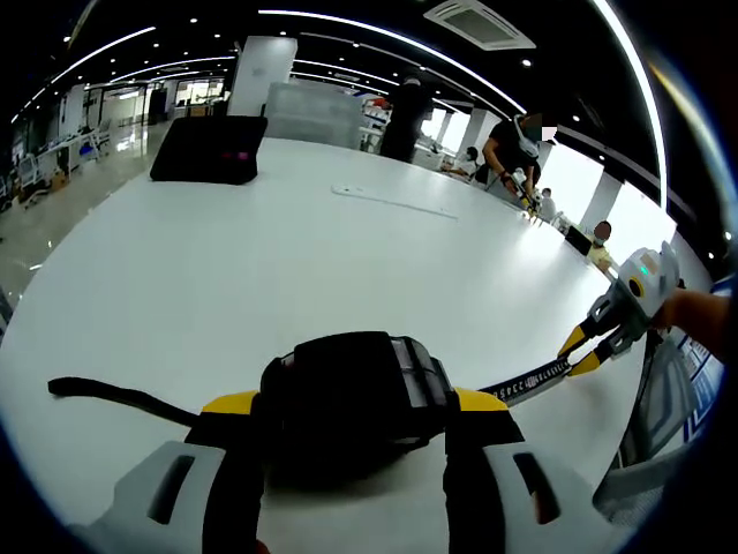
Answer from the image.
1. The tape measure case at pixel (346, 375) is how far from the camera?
Depth: 77 mm.
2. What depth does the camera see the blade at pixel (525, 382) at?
It's about 187 mm away.
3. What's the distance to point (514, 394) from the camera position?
It's about 176 mm away.
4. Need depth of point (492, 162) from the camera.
Depth: 1201 mm.
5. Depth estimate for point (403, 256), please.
Its depth is about 322 mm.
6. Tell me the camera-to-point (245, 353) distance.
Somewhere near 157 mm.
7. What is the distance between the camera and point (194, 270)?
I'd estimate 201 mm.
